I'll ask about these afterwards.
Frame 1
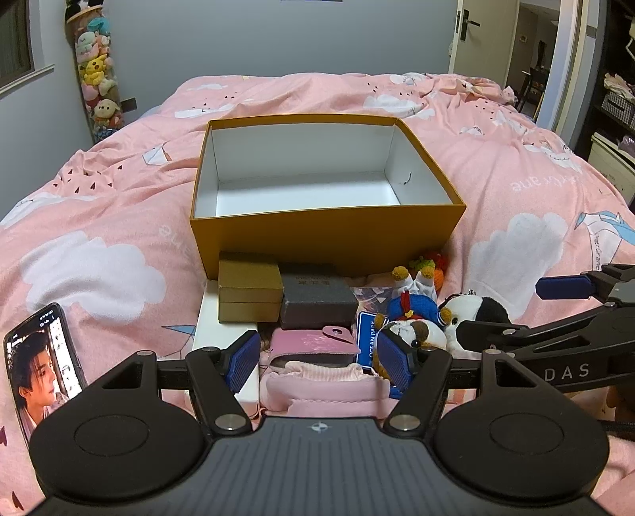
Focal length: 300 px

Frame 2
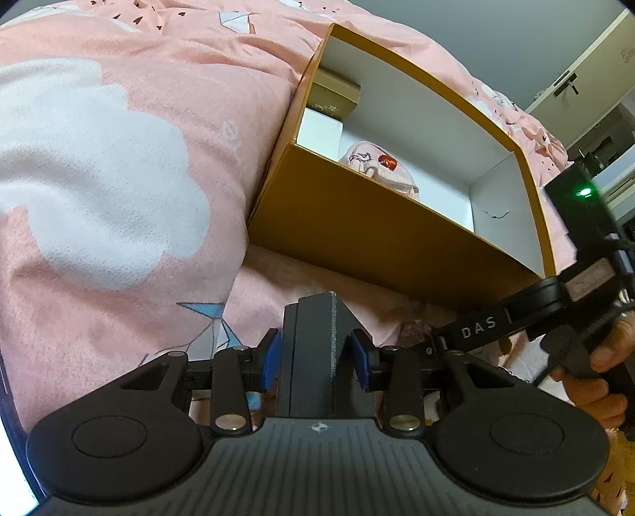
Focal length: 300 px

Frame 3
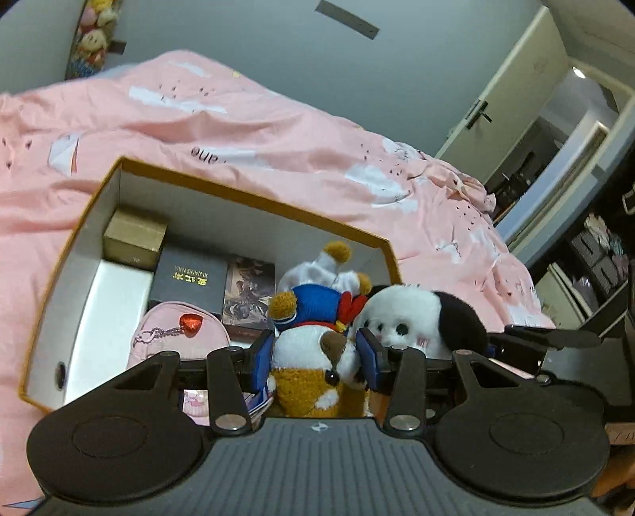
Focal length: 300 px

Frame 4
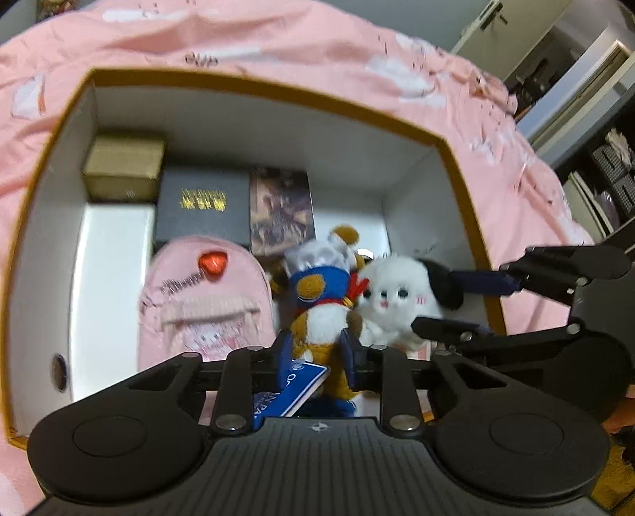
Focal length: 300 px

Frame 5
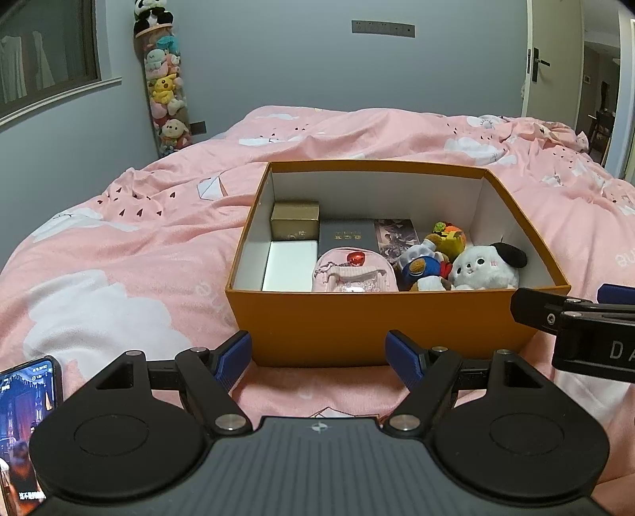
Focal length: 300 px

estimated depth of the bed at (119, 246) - 291 millimetres
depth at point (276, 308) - 213 millimetres
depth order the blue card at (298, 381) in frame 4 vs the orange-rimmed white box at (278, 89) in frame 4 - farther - The orange-rimmed white box
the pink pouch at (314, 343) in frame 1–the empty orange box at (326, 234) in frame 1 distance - 112 millimetres
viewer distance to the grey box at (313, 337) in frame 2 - 144 millimetres
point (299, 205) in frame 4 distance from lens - 252 millimetres
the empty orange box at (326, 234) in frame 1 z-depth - 298 millimetres
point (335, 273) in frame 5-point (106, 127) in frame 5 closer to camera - Point (335, 273) in frame 5
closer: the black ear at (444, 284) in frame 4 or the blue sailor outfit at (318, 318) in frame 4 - The blue sailor outfit
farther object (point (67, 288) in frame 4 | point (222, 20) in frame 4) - Point (222, 20) in frame 4
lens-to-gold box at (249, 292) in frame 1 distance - 255 millimetres
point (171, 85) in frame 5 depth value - 1492 millimetres
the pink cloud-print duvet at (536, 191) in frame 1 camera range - 284 millimetres
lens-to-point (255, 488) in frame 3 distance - 42 millimetres
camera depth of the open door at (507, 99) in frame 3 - 1572 millimetres
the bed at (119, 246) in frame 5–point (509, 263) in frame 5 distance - 435 millimetres
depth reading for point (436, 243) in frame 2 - 195 millimetres
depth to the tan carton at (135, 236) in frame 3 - 233 millimetres
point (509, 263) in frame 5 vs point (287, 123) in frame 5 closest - Point (509, 263) in frame 5
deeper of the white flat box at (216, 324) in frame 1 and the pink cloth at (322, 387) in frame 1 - The white flat box
